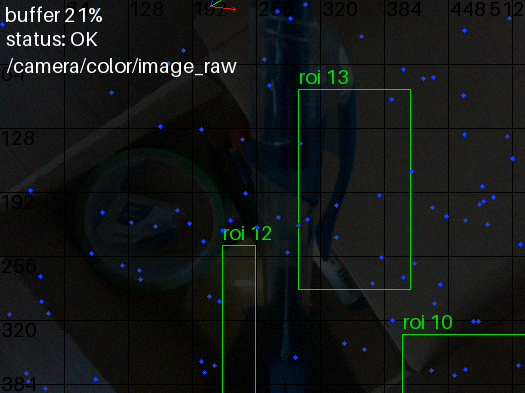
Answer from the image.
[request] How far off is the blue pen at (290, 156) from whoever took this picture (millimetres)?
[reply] 71 mm.
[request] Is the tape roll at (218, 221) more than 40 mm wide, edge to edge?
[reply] Yes.
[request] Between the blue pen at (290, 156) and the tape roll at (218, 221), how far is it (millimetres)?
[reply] 159 mm.
